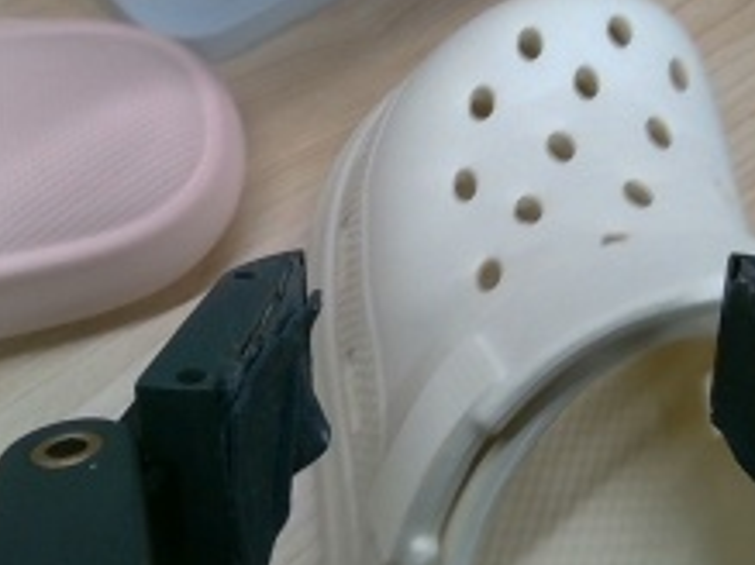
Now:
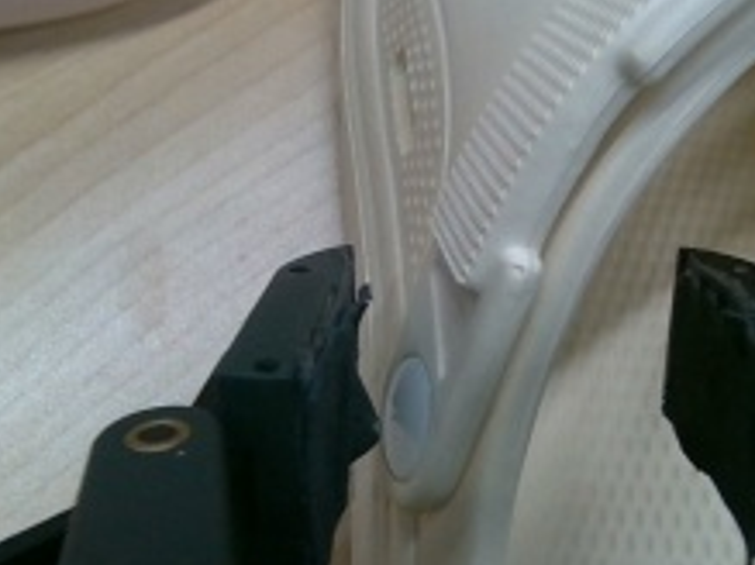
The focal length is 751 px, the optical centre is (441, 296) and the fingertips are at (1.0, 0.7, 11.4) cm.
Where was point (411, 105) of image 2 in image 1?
[358, 395]
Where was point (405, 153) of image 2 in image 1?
[355, 431]
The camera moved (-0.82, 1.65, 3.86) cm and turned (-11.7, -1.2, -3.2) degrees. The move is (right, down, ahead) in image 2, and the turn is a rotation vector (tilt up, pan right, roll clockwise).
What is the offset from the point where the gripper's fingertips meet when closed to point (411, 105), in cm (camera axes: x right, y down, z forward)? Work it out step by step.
Match in image 1: (358, 395)
Lens distortion: small
With the camera's turn undone = (358, 395) rotated by (11.7, 1.2, 3.2) degrees = (373, 237)
Shift in y = 237 - 105 = 132 px
Pixels from centre = 237 - 296 = -59 px
Depth = (focal length * move down - pixels from centre * move ahead) / shift = (751 * 1.65 - (-59) * 3.86) / 132 = (1239.15 - (-227.74)) / 132 = 1466.89 / 132 = 11.1 cm
Right of the camera = (x - centre x) * depth / focal length = (411 - 441) * 11.1 / 751 = -0.4 cm
Down from the camera = (y - centre y) * depth / focal length = (105 - 296) * 11.1 / 751 = -2.8 cm
Offset = (right, down, depth) - fingertips = (-0.4, -2.8, 11.1) - (1.0, 0.7, 11.4) = (-1.4, -3.5, -0.3) cm
Between the fingers? no
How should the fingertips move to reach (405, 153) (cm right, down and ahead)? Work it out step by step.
Match in image 1: (355, 431)
Lens distortion: small
With the camera's turn undone = (355, 431) rotated by (11.7, 1.2, 3.2) degrees = (369, 272)
Shift in y = 272 - 153 = 119 px
Pixels from centre = 272 - 296 = -24 px
Depth = (focal length * move down - pixels from centre * move ahead) / shift = (751 * 1.65 - (-24) * 3.86) / 119 = (1239.15 - (-92.64)) / 119 = 1331.79 / 119 = 11.2 cm
Right of the camera = (x - centre x) * depth / focal length = (405 - 441) * 11.2 / 751 = -0.5 cm
Down from the camera = (y - centre y) * depth / focal length = (153 - 296) * 11.2 / 751 = -2.1 cm
Offset = (right, down, depth) - fingertips = (-0.5, -2.1, 11.2) - (1.0, 0.7, 11.4) = (-1.5, -2.8, -0.2) cm
Between the fingers? no
